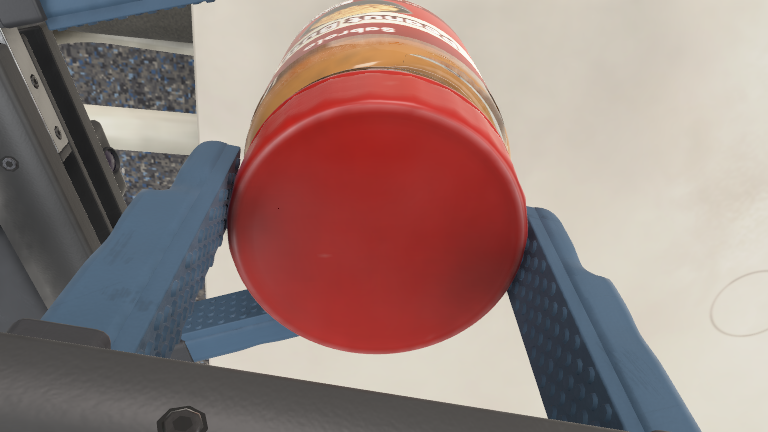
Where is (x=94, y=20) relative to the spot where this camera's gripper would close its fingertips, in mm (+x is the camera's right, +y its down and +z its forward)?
(-79, -53, 8)

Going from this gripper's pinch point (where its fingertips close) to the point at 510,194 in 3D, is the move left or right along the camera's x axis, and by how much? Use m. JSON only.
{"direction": "right", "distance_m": 0.030}

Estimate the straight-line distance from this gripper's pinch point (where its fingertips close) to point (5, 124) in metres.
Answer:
0.104

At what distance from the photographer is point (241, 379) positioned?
6.3 cm

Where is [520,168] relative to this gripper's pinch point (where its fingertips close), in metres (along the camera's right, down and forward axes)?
(0.100, -0.032, 0.259)

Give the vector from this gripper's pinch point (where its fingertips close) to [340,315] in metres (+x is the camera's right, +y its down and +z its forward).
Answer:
(-0.009, 0.028, -0.006)

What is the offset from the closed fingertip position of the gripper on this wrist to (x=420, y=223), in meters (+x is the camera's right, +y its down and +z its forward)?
(0.010, 0.004, -0.019)

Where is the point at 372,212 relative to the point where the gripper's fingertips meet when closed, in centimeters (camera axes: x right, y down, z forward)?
(-0.1, 0.1, -2.1)

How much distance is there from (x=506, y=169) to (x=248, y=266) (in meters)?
0.065

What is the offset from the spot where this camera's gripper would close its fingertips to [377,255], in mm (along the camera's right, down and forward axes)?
(0, 12, -15)

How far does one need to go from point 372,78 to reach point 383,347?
0.070 m

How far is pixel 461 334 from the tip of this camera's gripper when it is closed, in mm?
357

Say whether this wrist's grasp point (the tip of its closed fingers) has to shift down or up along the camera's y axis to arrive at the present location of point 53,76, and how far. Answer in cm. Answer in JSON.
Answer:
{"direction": "up", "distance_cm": 4.3}

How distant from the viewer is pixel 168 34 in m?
0.589

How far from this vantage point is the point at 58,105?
19.1 cm

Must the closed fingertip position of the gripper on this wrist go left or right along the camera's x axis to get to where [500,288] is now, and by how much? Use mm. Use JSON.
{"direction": "right", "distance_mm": 31}

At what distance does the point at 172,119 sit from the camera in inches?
18.46

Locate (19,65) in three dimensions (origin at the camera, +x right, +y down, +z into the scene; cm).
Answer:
(-10.2, -4.2, 16.0)

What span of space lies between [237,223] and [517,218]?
6.5 cm

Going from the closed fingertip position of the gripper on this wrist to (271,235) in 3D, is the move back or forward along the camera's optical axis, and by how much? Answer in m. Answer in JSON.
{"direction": "back", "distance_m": 0.018}
